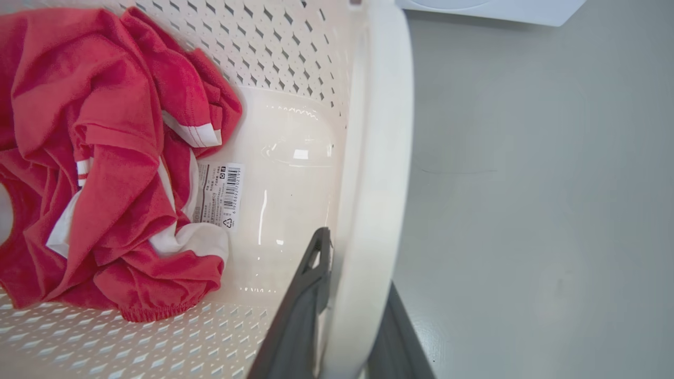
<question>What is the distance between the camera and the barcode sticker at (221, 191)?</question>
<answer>20.3 cm</answer>
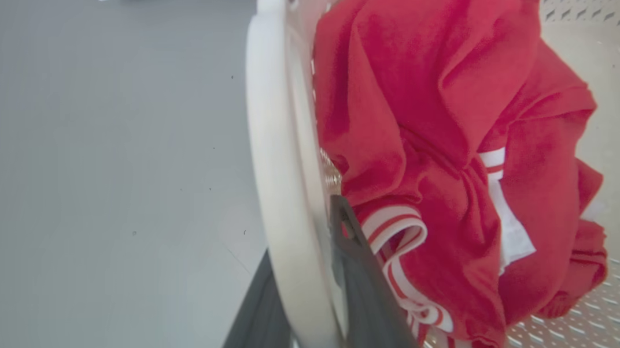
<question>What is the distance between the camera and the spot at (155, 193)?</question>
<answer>23.3 cm</answer>
